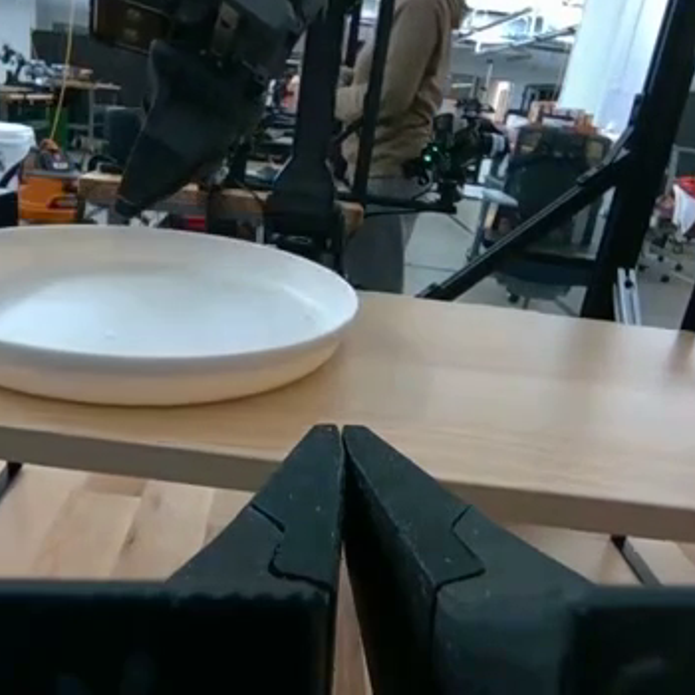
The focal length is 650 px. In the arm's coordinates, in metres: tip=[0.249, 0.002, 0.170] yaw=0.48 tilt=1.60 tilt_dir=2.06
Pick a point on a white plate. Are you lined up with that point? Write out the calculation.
White plate: at (126, 306)
Spot straight below the gripper: (314, 675)
Gap right in the image: about -0.085 m
Gap up in the image: about 0.193 m
Image right, in the arm's axes = (cos(yaw), sin(yaw)) = (cos(0.48), sin(0.48)) = (0.887, 0.462)
Image up, in the arm's axes = (-sin(yaw), cos(yaw)) = (-0.462, 0.887)
Move = gap right * image right + gap up * image up = -0.085 * (0.887, 0.462) + 0.193 * (-0.462, 0.887) = (-0.165, 0.132) m
Goal = tip + move = (0.249, 0.002) + (-0.165, 0.132) = (0.084, 0.134) m
Distance to move = sqrt((-0.165)^2 + 0.132^2) = 0.211 m
Lined up (within 0.02 m)? 0.211 >= 0.02, so no
